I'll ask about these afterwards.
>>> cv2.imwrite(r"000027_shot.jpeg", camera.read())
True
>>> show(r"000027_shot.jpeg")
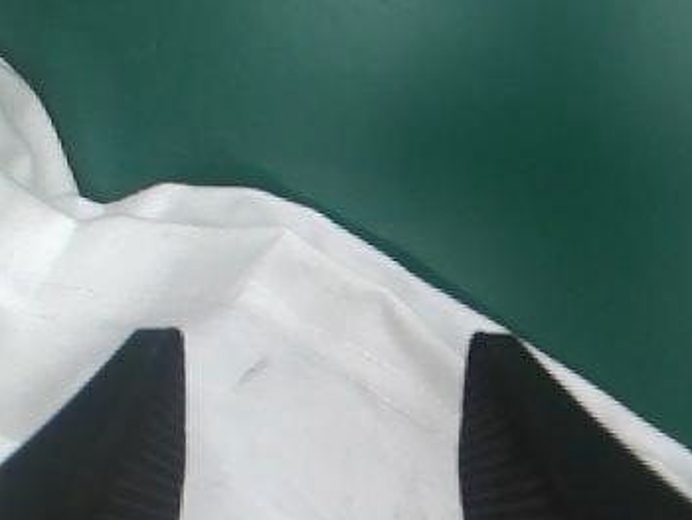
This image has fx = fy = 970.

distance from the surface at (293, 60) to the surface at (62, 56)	50mm.
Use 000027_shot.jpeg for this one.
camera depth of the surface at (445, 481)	210mm.
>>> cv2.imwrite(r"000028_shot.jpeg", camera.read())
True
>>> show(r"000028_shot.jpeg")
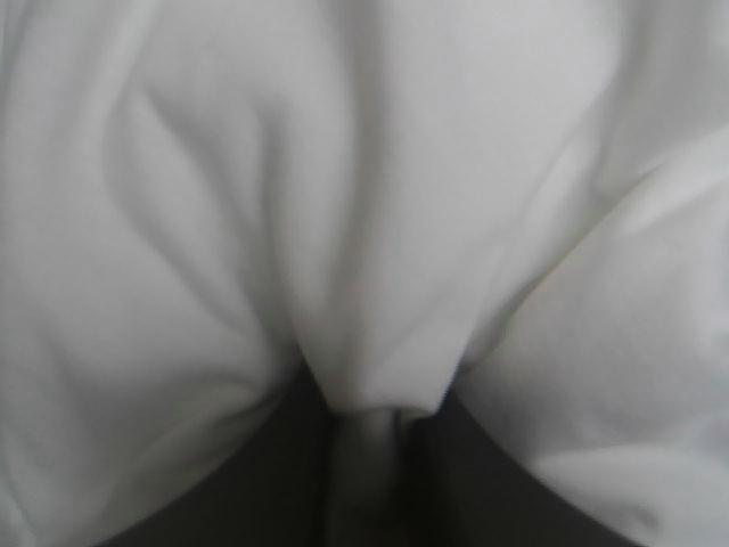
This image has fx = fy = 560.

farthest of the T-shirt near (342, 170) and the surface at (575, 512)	The T-shirt near (342, 170).
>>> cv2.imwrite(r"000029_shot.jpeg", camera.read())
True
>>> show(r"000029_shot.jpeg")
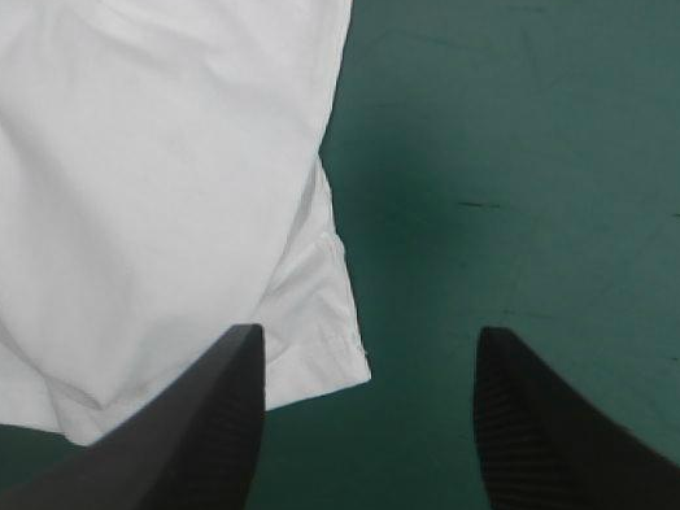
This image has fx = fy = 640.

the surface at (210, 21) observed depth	242mm.
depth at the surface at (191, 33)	243mm.
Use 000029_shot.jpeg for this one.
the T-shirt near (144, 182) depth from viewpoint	244mm.
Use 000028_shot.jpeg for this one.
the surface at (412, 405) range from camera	96mm.
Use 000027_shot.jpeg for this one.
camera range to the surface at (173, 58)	195mm.
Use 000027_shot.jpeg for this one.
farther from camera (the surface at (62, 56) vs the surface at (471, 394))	The surface at (62, 56).
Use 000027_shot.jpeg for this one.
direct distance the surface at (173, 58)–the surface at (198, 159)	21mm.
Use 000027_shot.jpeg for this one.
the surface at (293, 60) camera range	190mm.
